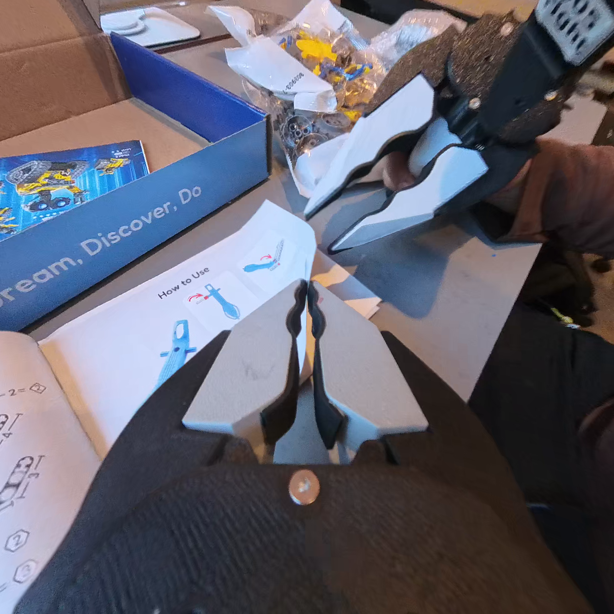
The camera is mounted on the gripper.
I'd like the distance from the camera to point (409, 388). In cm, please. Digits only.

7.4

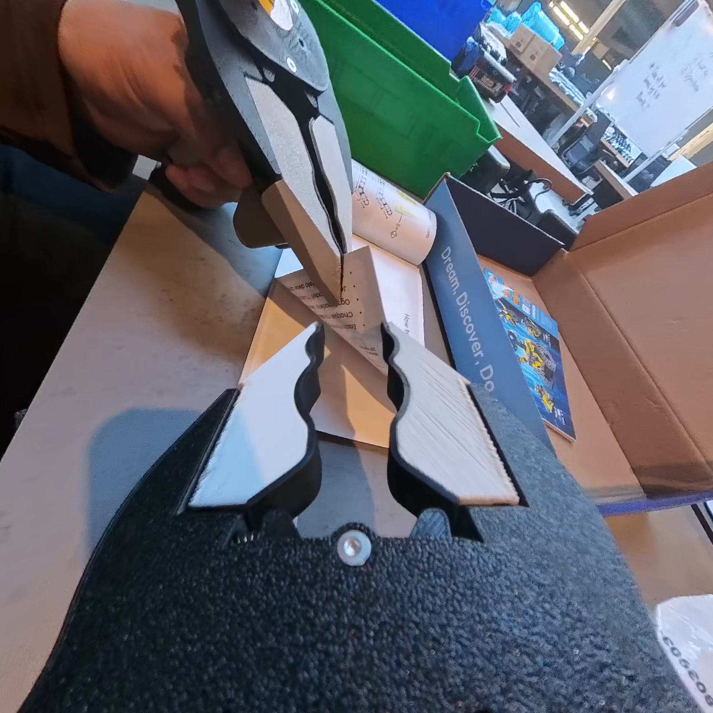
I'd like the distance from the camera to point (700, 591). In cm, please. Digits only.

27.1

